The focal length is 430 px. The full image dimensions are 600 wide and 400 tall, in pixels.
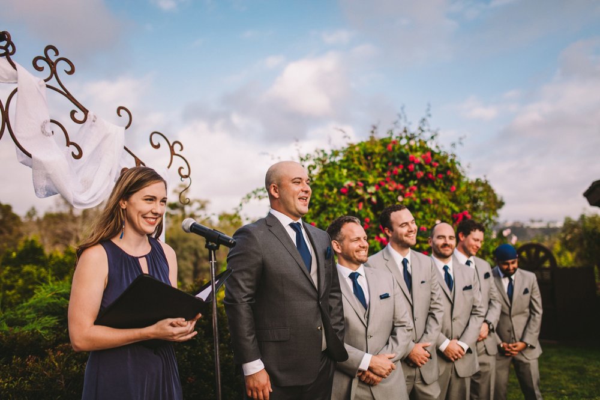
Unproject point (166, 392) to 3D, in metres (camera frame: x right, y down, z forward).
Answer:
(-0.75, 1.08, 2.40)

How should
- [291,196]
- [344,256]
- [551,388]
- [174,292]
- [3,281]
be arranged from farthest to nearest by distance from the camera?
[3,281] → [551,388] → [344,256] → [291,196] → [174,292]

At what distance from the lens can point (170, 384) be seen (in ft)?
8.05

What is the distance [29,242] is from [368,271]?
8.83 m

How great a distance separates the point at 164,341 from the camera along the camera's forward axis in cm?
245

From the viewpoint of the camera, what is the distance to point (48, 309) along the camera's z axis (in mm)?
5086

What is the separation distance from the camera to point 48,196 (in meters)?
3.76

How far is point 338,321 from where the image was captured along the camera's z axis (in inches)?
128

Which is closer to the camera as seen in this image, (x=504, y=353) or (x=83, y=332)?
(x=83, y=332)

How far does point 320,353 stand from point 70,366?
89.8 inches

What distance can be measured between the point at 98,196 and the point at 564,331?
1132 centimetres

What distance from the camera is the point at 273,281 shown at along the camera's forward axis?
2.94m

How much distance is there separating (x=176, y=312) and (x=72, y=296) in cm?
52

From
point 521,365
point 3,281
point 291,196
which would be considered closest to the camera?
point 291,196

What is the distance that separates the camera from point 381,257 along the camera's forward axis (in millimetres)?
4250

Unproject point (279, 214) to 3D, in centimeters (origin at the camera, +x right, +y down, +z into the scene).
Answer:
(-16, 11, 320)

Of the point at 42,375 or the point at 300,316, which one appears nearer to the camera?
the point at 300,316

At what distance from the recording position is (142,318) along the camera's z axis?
2221mm

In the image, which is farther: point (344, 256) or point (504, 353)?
point (504, 353)

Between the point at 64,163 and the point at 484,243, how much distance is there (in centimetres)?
574

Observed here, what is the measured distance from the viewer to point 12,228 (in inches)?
1361

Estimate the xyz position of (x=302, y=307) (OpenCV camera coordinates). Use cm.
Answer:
(2, 74, 294)

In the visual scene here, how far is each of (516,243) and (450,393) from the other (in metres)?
11.5
